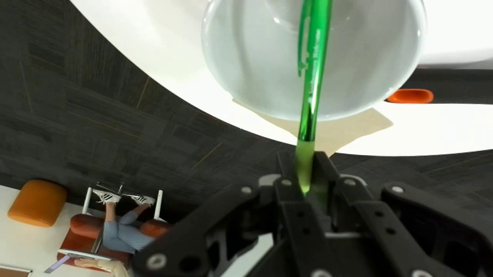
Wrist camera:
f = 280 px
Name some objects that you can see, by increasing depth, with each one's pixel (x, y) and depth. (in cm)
white bowl: [250, 47], 20.0 cm
brown paper napkin: [331, 135], 37.6 cm
red chair: [84, 234], 344.7 cm
white striped sneaker: [105, 197], 348.4 cm
orange stool: [39, 202], 350.9 cm
white striped sneaker: [139, 200], 366.3 cm

